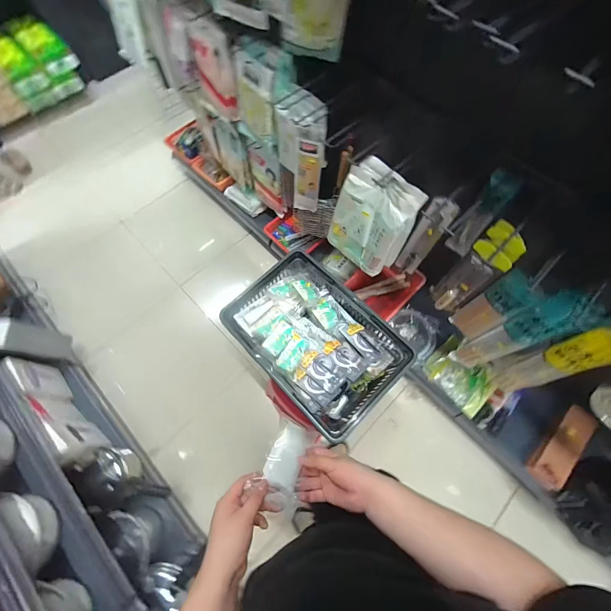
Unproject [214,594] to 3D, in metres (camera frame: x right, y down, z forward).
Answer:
(-0.111, 0.354, 0.366)

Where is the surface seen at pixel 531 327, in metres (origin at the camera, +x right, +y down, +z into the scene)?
(0.581, 0.057, 0.767)

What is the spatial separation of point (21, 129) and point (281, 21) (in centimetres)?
196.4

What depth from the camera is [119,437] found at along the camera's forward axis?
124.7 cm

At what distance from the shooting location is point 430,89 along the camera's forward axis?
929mm

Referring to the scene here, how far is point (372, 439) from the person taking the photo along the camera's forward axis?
141.6cm

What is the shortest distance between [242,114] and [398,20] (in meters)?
0.547

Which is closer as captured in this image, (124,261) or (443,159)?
(443,159)

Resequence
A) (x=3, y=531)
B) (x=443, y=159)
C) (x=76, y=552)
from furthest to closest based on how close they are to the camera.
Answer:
(x=443, y=159) → (x=76, y=552) → (x=3, y=531)

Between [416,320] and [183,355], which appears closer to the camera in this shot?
[416,320]

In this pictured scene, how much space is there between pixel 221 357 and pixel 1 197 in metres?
1.556

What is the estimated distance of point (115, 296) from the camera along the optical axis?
1444mm

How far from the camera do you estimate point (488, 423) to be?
116.2 centimetres

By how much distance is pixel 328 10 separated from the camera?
0.740 metres

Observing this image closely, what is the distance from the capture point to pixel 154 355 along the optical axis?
1.507 m

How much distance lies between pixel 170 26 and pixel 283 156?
51.3cm

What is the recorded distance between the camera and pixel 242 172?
134.7cm

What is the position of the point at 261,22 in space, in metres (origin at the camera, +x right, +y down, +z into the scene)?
(-0.115, -0.736, 0.777)

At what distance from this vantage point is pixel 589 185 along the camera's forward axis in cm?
66.1

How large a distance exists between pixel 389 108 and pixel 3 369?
62.73 inches

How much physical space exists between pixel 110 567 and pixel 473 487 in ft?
4.385

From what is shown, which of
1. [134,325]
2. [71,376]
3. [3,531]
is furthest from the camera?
[134,325]

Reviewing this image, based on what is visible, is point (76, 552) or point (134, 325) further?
point (134, 325)
